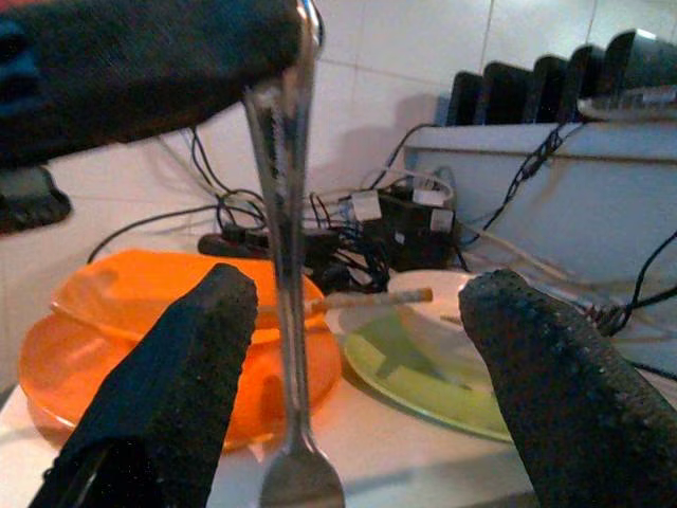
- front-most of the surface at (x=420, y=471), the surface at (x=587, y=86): the surface at (x=420, y=471)
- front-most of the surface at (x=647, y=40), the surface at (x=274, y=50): the surface at (x=274, y=50)
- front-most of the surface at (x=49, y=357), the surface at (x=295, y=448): the surface at (x=295, y=448)
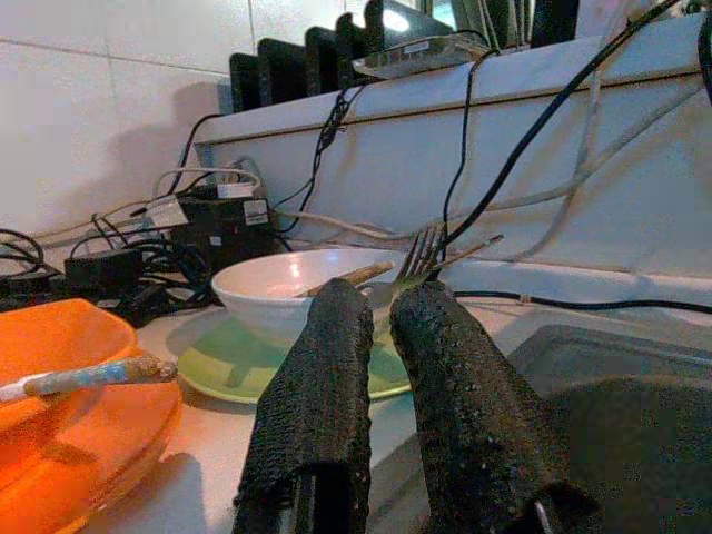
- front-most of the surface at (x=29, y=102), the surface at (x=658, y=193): the surface at (x=658, y=193)
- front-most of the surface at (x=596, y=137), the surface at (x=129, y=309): the surface at (x=596, y=137)
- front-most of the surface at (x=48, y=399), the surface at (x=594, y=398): the surface at (x=48, y=399)
